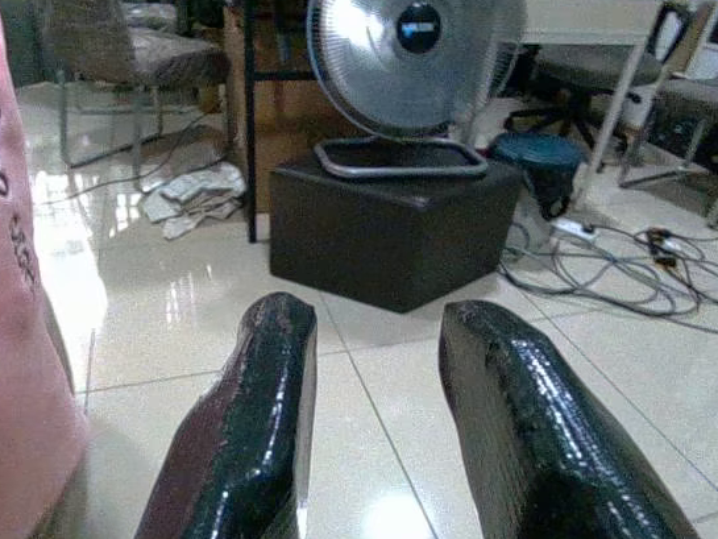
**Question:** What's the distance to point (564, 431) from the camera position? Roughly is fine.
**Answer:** Approx. 6 cm.

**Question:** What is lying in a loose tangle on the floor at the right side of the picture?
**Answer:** It is a tangle of electrical cables.

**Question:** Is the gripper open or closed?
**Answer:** The gripper is open.

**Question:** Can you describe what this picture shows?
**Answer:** Two dark, shiny gripper fingers reach out over a pale tiled floor in a cluttered room with chairs, tangled cables, crumpled cloth and a round silver appliance with a wire grille above a dark box.

